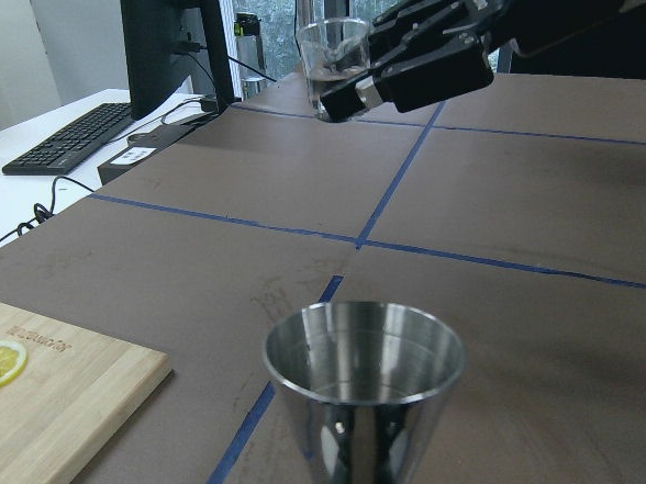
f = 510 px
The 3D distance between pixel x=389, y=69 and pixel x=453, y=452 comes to 250 mm.
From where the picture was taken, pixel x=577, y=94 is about 1013 mm away.
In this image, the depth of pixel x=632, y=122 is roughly 867 mm.
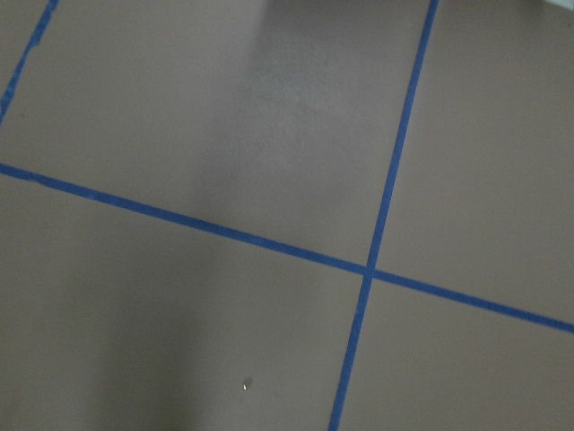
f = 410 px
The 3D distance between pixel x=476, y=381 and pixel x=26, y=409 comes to 429 mm.
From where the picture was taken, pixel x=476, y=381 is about 426 mm away.
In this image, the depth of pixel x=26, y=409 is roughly 364 mm.
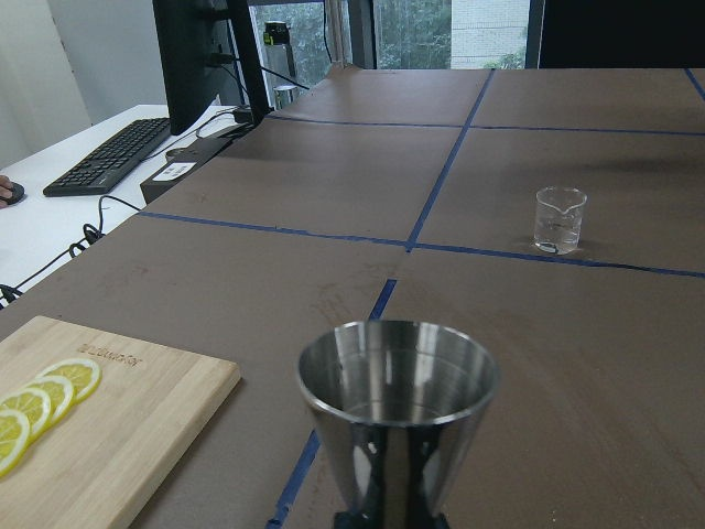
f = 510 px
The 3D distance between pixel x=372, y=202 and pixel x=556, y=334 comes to 321 mm.
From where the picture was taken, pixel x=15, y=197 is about 1053 mm away.
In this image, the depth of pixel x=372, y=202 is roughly 689 mm.
